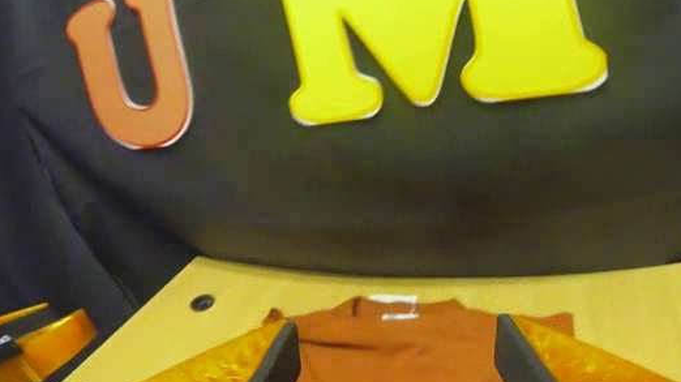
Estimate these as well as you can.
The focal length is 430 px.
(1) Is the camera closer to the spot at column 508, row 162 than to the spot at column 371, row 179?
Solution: Yep
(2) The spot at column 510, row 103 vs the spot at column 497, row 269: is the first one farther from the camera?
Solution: Nope
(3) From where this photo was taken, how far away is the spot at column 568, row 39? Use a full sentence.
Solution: The depth of the spot at column 568, row 39 is 36.9 centimetres.
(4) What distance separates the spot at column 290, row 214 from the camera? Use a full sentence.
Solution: Measured from the camera, the spot at column 290, row 214 is 66.4 centimetres away.
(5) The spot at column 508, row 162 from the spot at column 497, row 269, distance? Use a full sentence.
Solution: distance from the spot at column 508, row 162 to the spot at column 497, row 269 is roughly 24.6 centimetres
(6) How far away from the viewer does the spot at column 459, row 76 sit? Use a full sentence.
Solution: The distance between the camera and the spot at column 459, row 76 comes out to 43.6 centimetres.
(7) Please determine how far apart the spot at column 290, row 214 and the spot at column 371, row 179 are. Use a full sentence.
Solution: The straight-line distance between the spot at column 290, row 214 and the spot at column 371, row 179 is 16.8 centimetres.
